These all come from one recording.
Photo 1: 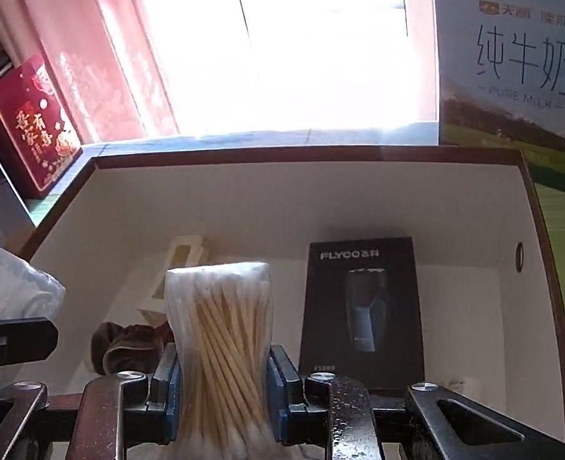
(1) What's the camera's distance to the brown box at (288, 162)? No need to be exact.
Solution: around 0.33 m
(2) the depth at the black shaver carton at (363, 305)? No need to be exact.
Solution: around 0.31 m
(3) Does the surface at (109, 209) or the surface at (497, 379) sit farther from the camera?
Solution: the surface at (109, 209)
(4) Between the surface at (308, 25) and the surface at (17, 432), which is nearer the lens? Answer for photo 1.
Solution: the surface at (17, 432)
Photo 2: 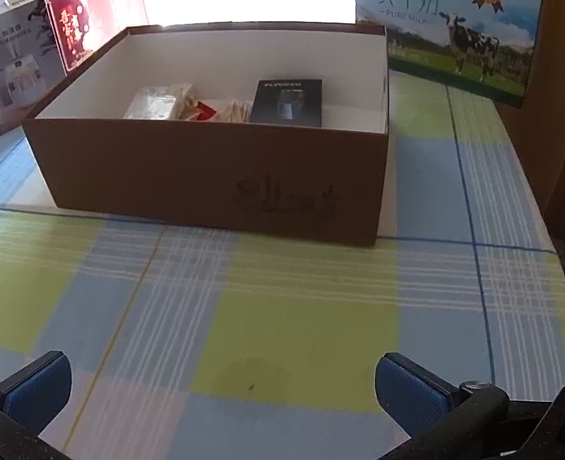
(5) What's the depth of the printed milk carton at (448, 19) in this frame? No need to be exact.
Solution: around 0.57 m
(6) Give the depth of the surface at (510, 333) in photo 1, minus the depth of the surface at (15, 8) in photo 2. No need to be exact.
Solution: -0.22 m
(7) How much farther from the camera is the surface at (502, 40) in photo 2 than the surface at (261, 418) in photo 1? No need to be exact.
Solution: 0.42 m
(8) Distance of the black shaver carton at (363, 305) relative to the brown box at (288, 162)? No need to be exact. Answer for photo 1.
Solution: around 0.11 m
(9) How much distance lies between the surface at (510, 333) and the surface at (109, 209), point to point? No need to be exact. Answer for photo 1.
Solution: around 0.34 m
